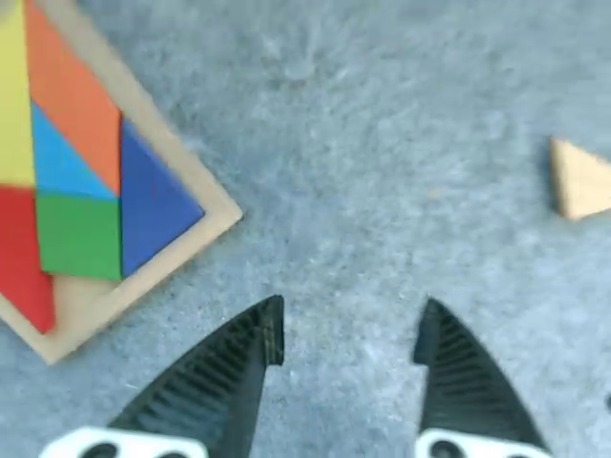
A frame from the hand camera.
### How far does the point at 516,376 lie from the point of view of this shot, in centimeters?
~19.5 centimeters.

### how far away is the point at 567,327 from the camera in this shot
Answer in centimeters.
~18.7 centimeters.

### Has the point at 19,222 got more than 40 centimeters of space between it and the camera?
No.

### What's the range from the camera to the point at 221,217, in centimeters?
~17.7 centimeters.

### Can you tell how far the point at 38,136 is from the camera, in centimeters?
~17.0 centimeters.

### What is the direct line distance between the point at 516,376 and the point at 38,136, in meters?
~0.226 meters.

